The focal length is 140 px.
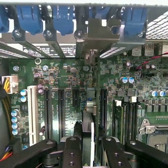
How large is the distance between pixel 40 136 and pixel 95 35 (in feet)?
0.562

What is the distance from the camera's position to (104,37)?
0.091 m

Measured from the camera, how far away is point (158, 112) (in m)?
0.213

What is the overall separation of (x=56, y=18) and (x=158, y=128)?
21.6 centimetres

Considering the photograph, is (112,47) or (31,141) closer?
(112,47)

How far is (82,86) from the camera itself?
0.665ft

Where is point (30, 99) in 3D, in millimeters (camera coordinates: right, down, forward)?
(-73, 21, 186)

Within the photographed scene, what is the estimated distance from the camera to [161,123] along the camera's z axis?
21.5cm

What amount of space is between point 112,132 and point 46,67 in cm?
13.8

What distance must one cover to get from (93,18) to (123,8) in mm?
18

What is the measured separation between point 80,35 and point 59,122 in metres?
0.147

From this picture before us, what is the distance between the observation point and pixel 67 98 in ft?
0.664

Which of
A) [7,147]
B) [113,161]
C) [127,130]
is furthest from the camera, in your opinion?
[127,130]

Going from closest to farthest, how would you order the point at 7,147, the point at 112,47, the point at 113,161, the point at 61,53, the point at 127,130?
1. the point at 113,161
2. the point at 112,47
3. the point at 61,53
4. the point at 7,147
5. the point at 127,130

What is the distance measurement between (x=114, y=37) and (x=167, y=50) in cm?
12.4

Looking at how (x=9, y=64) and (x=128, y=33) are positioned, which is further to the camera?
(x=9, y=64)

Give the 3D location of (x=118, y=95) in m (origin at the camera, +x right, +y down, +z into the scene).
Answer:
(0.051, 0.018, 0.204)

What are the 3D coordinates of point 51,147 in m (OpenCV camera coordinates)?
(-0.022, 0.044, 0.093)

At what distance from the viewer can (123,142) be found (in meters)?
0.211

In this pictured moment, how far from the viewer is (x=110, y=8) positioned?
79 mm

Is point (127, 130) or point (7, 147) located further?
point (127, 130)

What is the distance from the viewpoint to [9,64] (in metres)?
0.192

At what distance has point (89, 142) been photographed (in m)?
0.129
